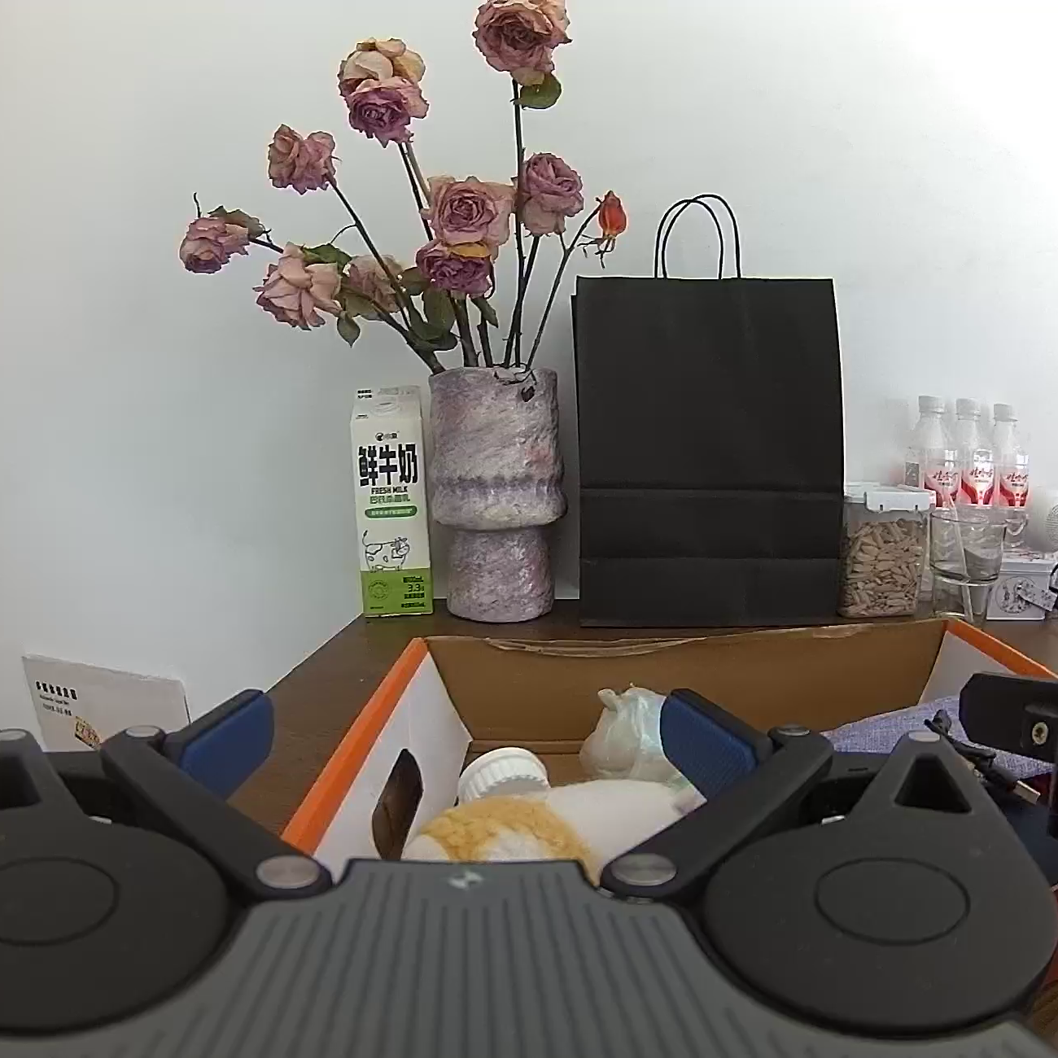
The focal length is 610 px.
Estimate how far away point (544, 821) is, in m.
0.19
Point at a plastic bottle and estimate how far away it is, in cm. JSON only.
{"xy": [972, 446], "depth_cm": 51.9}
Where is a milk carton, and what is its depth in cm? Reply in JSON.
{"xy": [389, 472], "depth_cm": 61.2}
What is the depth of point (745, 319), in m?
0.50
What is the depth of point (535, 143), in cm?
60.2
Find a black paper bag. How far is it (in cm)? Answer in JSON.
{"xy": [710, 398], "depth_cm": 52.4}
